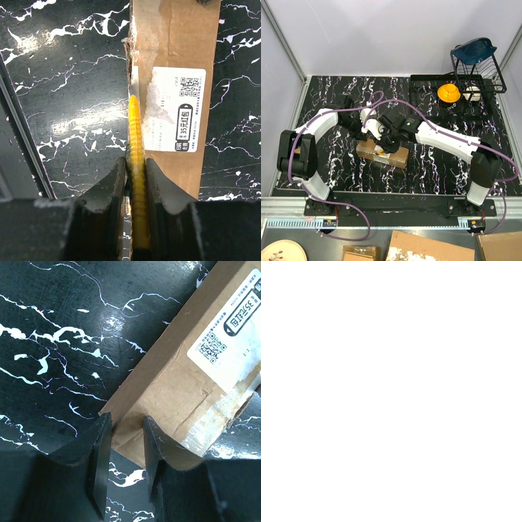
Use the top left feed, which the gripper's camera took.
Prompt: how much further is the blade @ 132,81 than the utility knife @ 135,130 from the cam
In cm, please.
Response: approx. 3.0cm

Prompt: What's the range from the camera to pixel 77,30, in cm?
Response: approx. 24.6cm

Prompt: How far is pixel 32,193 from where the picture was taken, in cm?
Response: approx. 30.9cm

Prompt: Which one is deeper in the image, pixel 160,202 or pixel 186,51?
Response: pixel 186,51

Prompt: Could you estimate how far pixel 16,147 is from the camera, in cm?
Response: approx. 29.1cm

